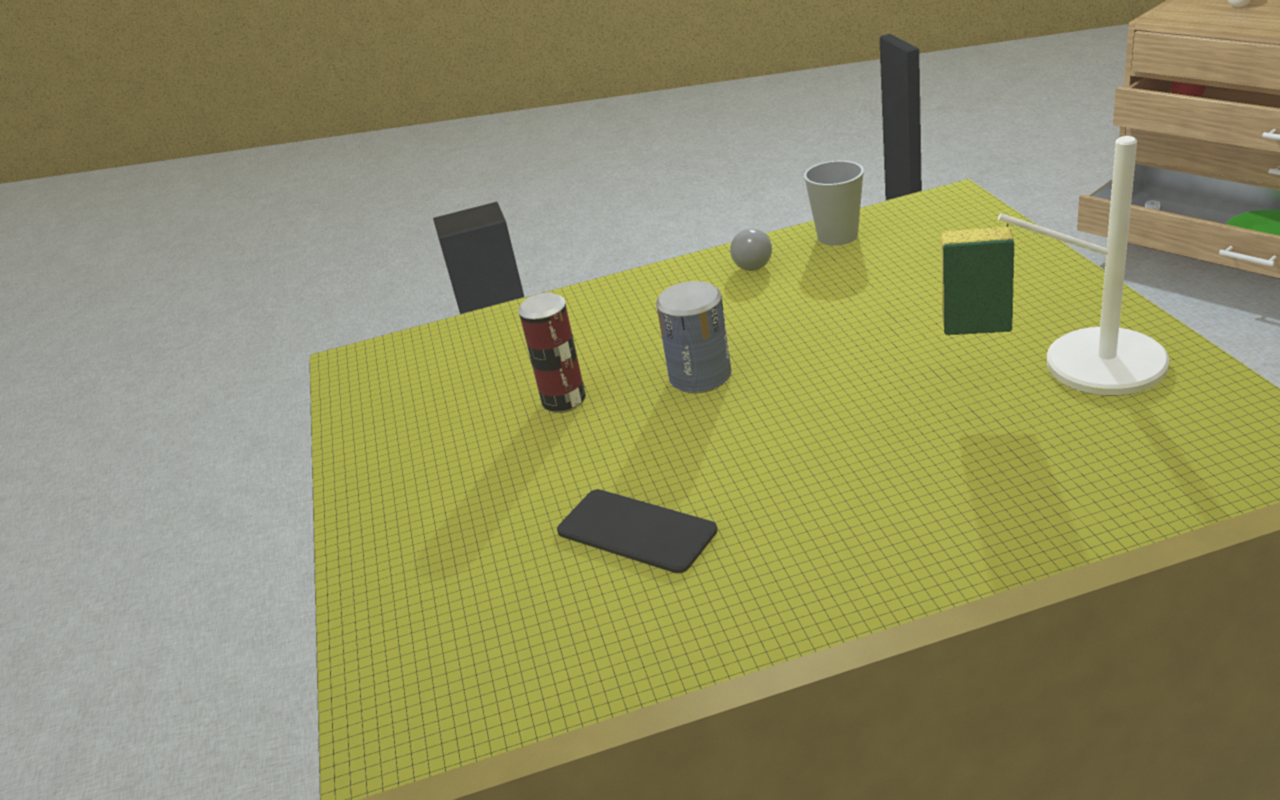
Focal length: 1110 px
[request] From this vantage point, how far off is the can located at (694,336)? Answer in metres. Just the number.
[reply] 1.22
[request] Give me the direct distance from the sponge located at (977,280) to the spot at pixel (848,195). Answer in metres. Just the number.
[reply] 0.38
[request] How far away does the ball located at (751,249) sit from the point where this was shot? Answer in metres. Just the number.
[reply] 1.46
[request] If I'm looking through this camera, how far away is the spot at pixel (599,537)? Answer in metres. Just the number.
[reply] 1.08
